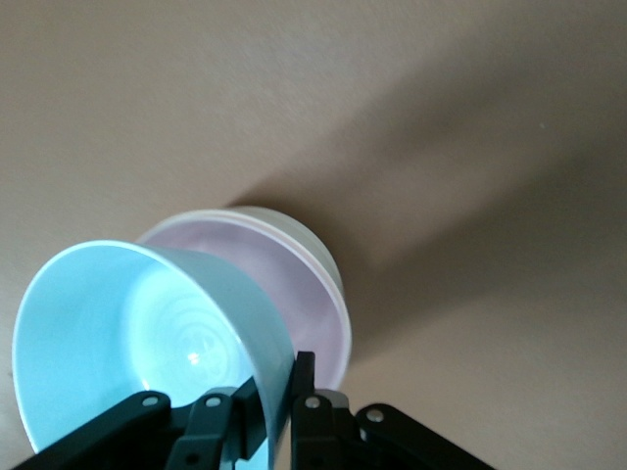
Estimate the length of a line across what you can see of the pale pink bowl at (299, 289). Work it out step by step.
True size ≈ 10.5 cm
Opposite edges: (194, 212), (351, 338)
Apparent size = √((351 − 194)² + (338 − 212)²) = 201 px
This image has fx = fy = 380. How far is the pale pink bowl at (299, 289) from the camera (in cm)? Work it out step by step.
Distance from the camera = focal length × true size ÷ apparent size = 380 × 10.5 ÷ 201 = 19.9 cm
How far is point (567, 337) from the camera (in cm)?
19.7
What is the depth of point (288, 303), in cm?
21.0
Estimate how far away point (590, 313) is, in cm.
19.0
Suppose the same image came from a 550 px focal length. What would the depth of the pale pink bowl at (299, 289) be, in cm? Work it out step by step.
Distance from the camera = focal length × true size ÷ apparent size = 550 × 10.5 ÷ 201 = 28.7 cm
